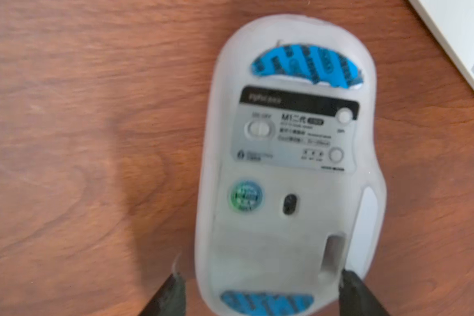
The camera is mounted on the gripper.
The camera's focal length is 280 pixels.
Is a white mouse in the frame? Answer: Yes.
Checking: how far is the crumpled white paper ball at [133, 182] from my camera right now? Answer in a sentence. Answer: There isn't a crumpled white paper ball in this view.
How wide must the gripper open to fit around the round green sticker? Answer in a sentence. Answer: A gripper closing on the round green sticker needs an opening of about 11 millimeters.
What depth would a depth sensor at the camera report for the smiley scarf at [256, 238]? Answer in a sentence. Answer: There isn't a smiley scarf in this view.
